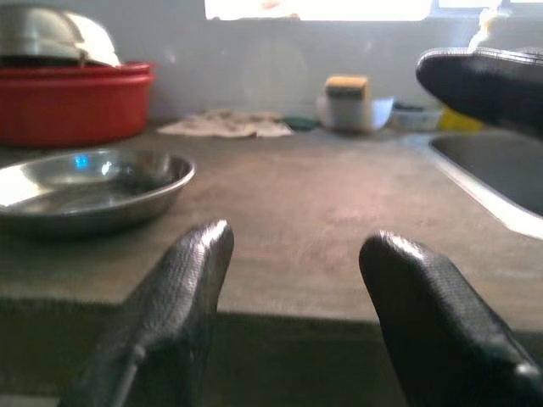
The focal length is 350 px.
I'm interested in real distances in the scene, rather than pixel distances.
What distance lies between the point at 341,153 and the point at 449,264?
1.310 ft

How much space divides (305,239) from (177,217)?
108 mm

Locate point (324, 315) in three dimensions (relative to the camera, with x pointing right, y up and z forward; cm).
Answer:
(2.5, -5.6, 17.1)

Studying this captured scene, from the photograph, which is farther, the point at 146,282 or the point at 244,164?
the point at 244,164

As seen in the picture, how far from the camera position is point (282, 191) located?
33.5 cm

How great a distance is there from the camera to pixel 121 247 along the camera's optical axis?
23.8 cm

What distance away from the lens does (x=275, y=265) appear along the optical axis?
213 mm

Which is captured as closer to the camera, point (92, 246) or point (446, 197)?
point (92, 246)

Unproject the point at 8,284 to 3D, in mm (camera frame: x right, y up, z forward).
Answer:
(-156, -49, 199)

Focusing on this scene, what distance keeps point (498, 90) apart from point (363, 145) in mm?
361

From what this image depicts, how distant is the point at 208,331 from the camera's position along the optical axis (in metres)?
0.07

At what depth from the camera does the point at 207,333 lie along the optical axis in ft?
0.24

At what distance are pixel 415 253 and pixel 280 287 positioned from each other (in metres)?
0.12

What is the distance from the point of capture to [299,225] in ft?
0.87

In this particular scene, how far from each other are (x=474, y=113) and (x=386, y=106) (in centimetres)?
44.6

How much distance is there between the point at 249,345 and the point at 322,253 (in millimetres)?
79

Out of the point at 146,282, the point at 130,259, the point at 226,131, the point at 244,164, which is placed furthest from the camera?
the point at 226,131

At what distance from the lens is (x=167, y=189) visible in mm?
255

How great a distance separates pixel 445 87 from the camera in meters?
0.16

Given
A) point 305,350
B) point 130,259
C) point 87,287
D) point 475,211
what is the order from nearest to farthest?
1. point 305,350
2. point 87,287
3. point 130,259
4. point 475,211

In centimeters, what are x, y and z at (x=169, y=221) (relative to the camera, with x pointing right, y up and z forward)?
(-8.4, -1.6, 27.3)

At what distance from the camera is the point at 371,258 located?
0.10m

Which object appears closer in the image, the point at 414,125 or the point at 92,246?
the point at 92,246
